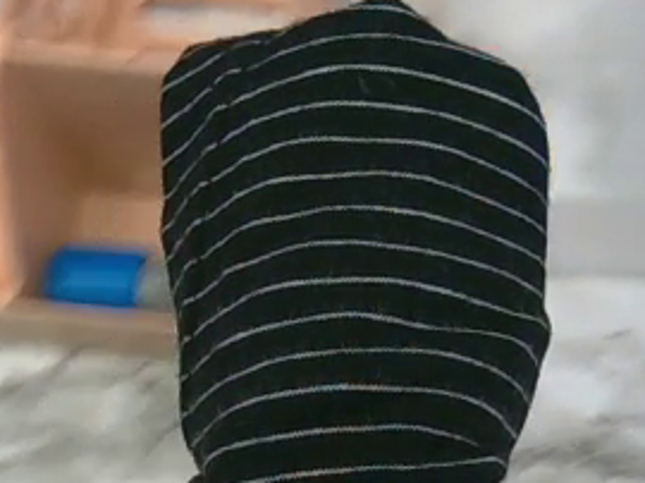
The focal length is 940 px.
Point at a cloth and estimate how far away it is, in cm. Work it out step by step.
Pixel: (354, 161)
Edge pixels: (199, 468), (505, 468)
Span in the image = 505 - 199 = 306 px
Physical span: about 4.1 cm
Distance from the camera = focal length * physical span / span in the image = 940 * 4.1 / 306 = 12.6 cm
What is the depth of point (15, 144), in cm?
27.4
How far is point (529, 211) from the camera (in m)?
0.134
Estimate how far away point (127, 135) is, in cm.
29.5
